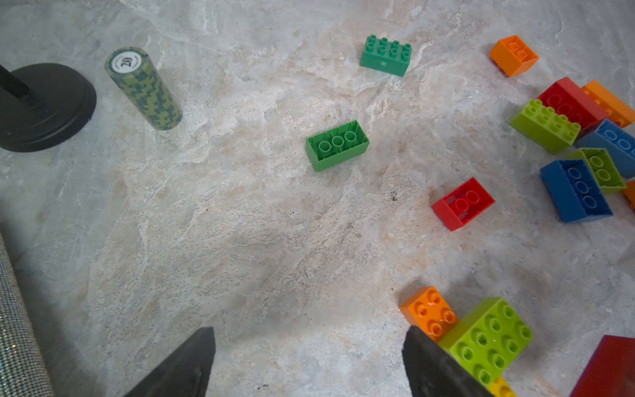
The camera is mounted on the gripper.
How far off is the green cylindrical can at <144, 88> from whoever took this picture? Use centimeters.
It's about 21.3 cm away.

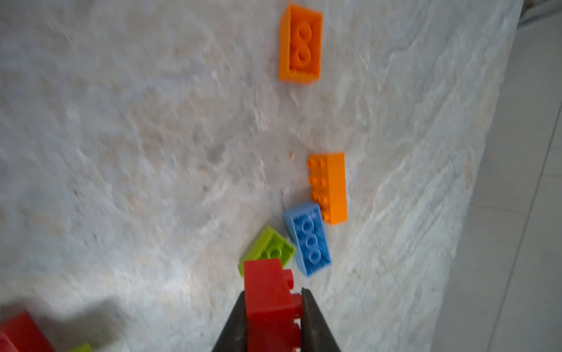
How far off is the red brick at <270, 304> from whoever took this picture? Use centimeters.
It's about 7.6 cm away.

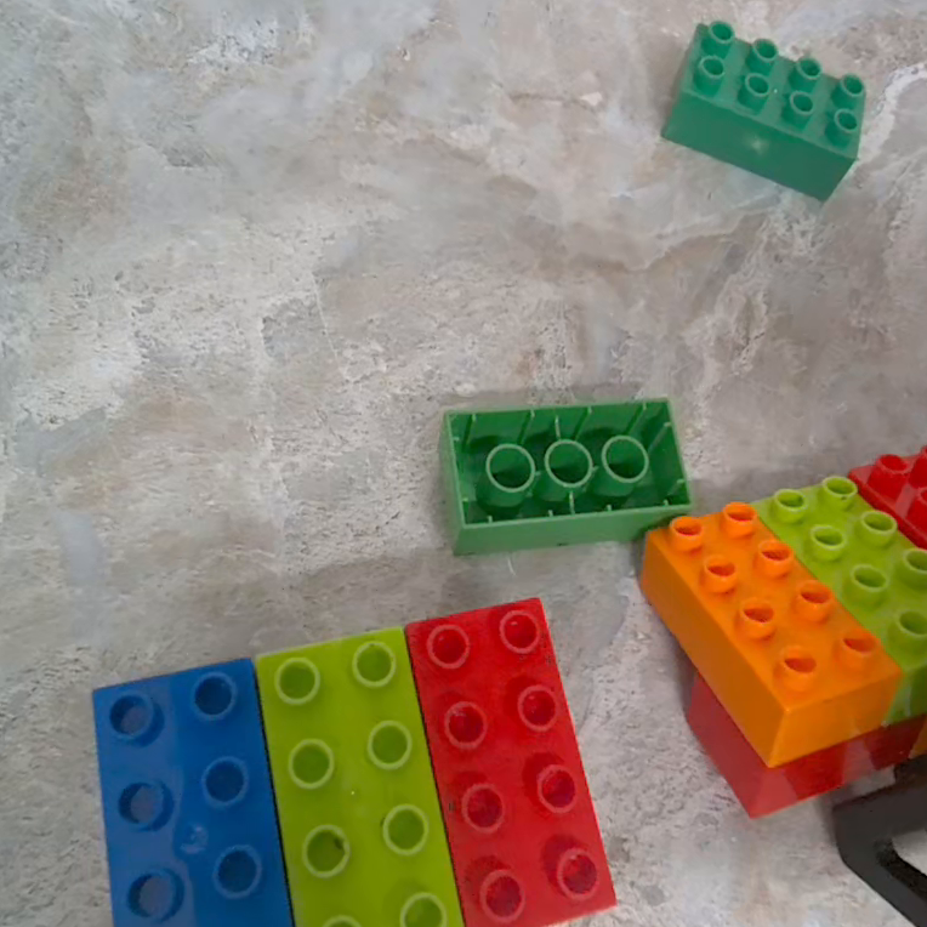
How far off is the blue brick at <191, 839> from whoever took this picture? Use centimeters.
It's about 15.2 cm away.

